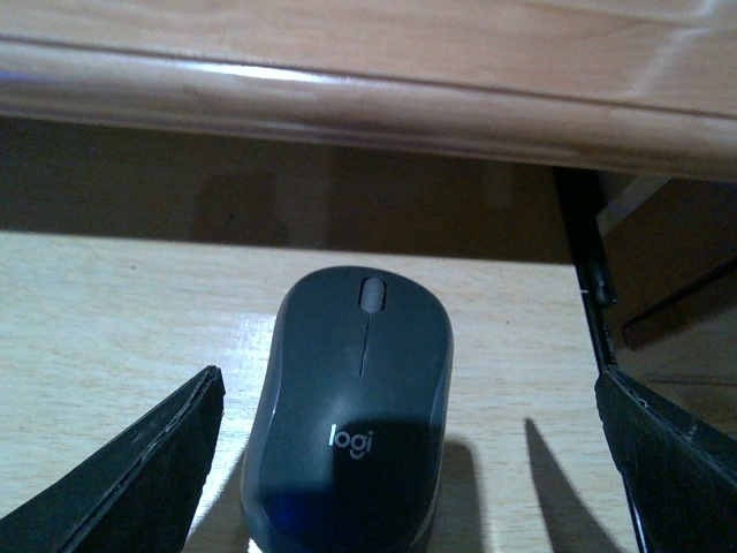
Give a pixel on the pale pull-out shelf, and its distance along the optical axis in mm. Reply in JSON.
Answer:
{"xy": [104, 323], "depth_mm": 159}

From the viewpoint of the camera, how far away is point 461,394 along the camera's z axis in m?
0.161

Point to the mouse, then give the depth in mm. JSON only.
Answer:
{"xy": [352, 403], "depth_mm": 114}

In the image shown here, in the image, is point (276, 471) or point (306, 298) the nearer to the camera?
point (276, 471)

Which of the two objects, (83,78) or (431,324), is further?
(431,324)

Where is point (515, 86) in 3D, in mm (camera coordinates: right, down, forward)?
(36, -48, 111)

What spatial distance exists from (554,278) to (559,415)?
0.056m

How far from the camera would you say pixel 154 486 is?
75 millimetres

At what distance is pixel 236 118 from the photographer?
0.358 ft

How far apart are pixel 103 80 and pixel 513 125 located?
9.6cm

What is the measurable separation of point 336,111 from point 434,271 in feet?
0.288

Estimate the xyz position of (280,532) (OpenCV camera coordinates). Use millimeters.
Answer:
(-19, 55, 100)

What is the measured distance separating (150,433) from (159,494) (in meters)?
0.010

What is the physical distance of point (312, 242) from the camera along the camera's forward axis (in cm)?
18.2

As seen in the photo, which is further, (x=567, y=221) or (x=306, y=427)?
(x=567, y=221)

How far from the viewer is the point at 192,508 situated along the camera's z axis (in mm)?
88

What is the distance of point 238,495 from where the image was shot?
136 millimetres

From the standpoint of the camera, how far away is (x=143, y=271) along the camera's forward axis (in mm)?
170

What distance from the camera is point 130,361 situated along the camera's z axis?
15.3 cm
